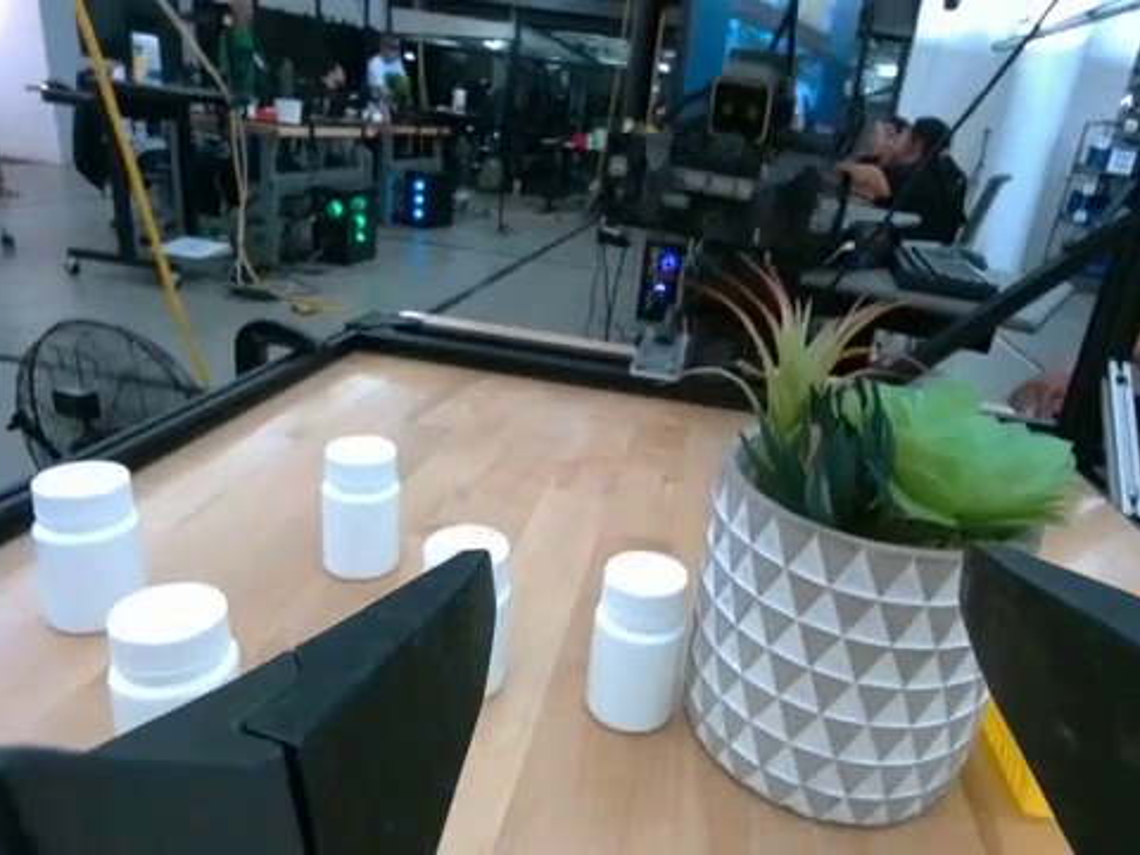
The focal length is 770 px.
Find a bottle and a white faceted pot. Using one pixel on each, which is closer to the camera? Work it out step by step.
Bottle: pixel (89, 549), depth ≈ 33.7 cm
White faceted pot: pixel (839, 697), depth ≈ 28.1 cm
Depths: 28.1 < 33.7
Answer: white faceted pot
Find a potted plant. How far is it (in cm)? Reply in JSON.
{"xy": [879, 476], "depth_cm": 26.5}
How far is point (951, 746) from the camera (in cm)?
29.8
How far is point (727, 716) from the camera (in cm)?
31.3
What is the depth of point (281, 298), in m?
3.674
